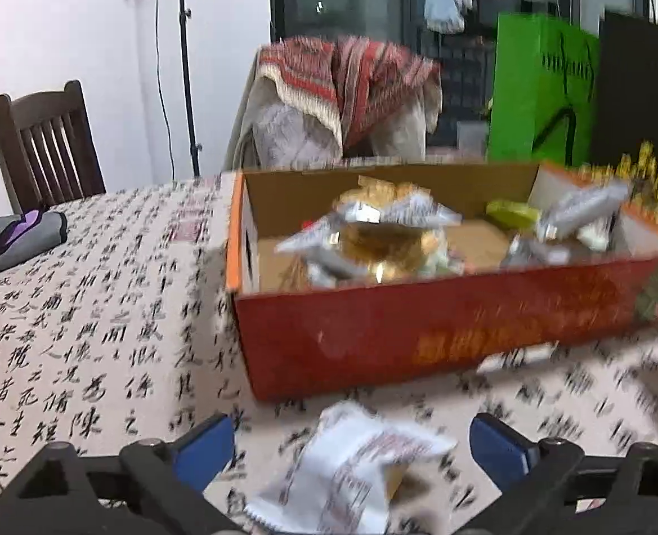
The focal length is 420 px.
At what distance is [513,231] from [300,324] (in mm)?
314

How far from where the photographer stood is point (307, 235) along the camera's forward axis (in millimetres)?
257

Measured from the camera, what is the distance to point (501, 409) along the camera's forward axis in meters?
0.205

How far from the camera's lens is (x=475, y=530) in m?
0.057

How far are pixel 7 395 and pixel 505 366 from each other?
336 mm

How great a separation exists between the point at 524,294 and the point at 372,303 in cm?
8.6

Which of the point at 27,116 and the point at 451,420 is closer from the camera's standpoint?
the point at 451,420

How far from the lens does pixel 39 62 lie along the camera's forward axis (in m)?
0.761

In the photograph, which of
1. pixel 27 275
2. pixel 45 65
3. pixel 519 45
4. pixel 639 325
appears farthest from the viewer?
pixel 45 65

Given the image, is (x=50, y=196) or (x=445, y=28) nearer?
(x=50, y=196)

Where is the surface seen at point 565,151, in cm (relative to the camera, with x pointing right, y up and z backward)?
(38.7, 20.4, -60.2)

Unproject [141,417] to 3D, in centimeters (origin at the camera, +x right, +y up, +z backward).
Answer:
(-10.7, -8.1, -20.9)

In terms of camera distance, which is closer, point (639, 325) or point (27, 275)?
point (639, 325)

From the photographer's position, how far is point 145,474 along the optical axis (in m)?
0.076

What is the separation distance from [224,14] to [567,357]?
5.948ft

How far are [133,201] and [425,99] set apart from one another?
0.994m

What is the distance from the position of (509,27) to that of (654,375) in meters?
0.558

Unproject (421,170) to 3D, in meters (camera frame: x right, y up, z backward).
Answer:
(0.090, 0.098, -0.406)

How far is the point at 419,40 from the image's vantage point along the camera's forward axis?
75.27 inches

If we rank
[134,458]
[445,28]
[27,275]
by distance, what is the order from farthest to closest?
[445,28] → [27,275] → [134,458]

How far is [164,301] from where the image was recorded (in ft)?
1.049

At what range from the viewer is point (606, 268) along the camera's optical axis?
212mm

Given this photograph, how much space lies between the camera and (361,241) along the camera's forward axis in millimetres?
242
